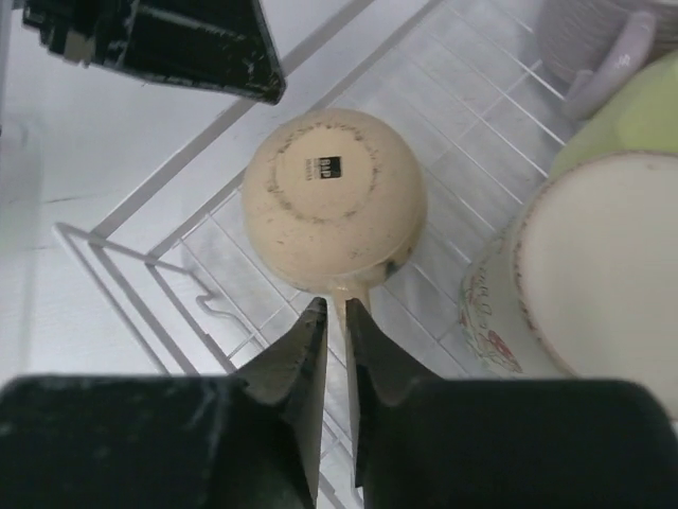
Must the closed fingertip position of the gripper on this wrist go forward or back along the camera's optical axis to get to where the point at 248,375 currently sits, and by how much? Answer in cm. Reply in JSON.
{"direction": "back", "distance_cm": 7.0}

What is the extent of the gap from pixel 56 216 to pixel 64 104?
0.356 ft

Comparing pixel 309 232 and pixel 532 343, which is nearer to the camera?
pixel 532 343

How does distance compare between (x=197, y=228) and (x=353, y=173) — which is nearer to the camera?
(x=353, y=173)

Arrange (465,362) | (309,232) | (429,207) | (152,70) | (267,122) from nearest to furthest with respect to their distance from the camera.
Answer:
(152,70), (309,232), (465,362), (429,207), (267,122)

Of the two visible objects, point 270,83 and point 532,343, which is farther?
point 270,83

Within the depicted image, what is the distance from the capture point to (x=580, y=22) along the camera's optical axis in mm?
270

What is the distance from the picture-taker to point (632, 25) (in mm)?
218

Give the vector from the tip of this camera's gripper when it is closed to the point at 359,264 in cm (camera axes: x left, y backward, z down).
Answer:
(-1.0, -4.4, -1.4)

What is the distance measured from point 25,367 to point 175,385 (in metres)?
0.38

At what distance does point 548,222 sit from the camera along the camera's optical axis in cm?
15.8

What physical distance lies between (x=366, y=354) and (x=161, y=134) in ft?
1.10

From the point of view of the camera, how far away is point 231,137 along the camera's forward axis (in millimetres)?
349

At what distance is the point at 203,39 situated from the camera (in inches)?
6.11

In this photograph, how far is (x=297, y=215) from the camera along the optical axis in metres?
0.19

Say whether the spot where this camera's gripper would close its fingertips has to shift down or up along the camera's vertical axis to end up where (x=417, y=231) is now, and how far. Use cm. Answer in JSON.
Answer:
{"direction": "up", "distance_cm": 3.1}

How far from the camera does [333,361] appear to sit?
297mm

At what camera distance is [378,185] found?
0.621 ft

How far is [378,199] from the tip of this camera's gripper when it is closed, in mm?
62

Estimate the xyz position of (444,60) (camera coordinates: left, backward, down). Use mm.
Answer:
(-89, -349, -167)

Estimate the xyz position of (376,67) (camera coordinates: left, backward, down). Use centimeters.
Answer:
(-3.1, -35.3, -16.3)

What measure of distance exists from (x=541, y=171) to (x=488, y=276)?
173mm

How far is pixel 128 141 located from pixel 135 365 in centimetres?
19.0

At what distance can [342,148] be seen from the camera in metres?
0.19

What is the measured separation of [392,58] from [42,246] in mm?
336

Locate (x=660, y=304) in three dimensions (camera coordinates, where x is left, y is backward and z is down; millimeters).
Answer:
(-116, -148, 17)

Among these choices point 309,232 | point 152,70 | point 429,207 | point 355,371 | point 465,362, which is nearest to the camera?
point 355,371
